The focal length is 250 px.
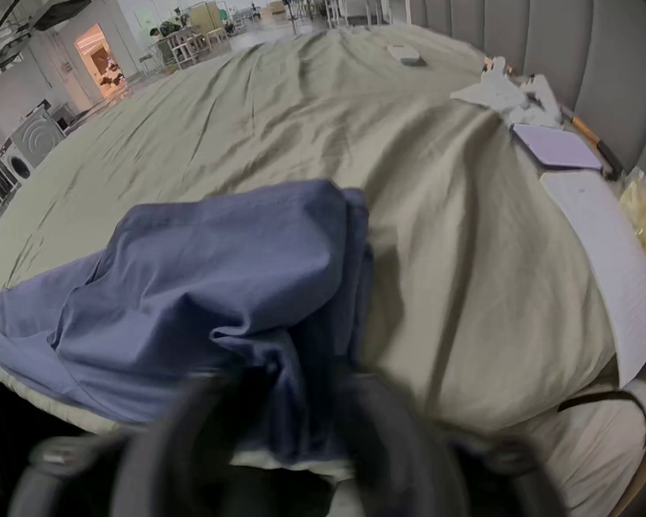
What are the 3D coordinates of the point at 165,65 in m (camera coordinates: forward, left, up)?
(3.938, 3.581, 4.653)

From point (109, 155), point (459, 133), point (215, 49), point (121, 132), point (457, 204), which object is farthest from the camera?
point (215, 49)

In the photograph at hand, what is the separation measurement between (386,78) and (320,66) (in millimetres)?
150

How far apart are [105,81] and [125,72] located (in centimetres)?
70.2

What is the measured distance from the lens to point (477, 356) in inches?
4.95

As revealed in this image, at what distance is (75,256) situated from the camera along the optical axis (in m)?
0.20

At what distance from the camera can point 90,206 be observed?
0.830 ft

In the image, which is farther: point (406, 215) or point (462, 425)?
point (406, 215)

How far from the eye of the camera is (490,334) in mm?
131

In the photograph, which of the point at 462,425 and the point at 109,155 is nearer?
the point at 462,425

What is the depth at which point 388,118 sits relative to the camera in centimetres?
26.1

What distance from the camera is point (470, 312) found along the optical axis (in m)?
0.14

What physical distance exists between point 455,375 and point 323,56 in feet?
1.99

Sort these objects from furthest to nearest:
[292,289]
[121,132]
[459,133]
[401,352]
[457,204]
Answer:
[121,132] > [459,133] > [457,204] > [401,352] > [292,289]

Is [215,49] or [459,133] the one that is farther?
[215,49]

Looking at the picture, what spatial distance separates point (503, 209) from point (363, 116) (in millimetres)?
187

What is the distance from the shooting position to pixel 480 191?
0.19 meters

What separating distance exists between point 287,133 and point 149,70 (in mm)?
7050

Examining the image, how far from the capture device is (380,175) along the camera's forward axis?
0.682 feet

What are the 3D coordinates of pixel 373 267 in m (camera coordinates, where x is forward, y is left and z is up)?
(0.160, -0.033, -0.006)

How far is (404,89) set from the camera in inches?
12.08

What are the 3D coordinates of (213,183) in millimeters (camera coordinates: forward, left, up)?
(231, 110, 77)

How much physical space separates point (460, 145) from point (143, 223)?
0.967ft
